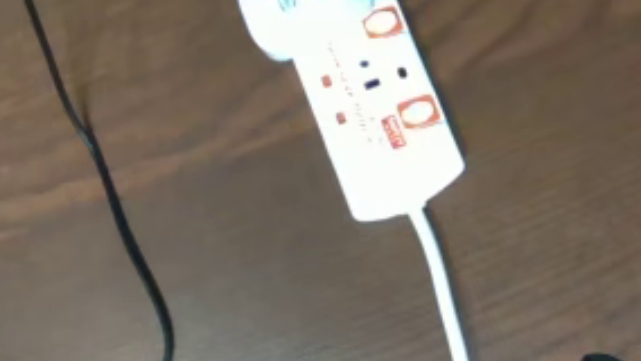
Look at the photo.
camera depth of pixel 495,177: 43.5 cm
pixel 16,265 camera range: 44.8 cm
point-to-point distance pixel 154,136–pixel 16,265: 12.4 cm
